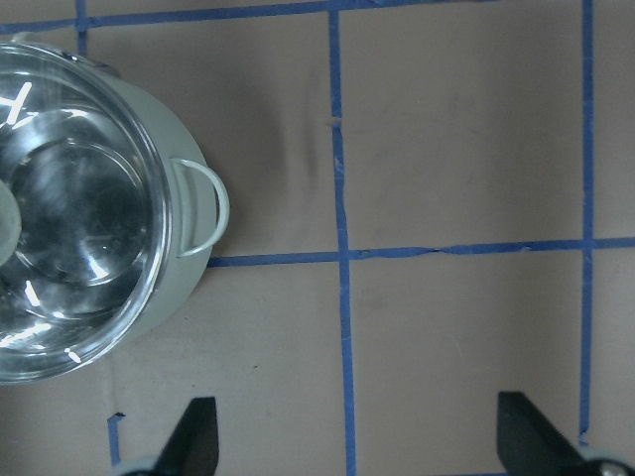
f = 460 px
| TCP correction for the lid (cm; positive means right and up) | -22.4, 5.3 |
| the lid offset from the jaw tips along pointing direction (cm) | 25.9 |
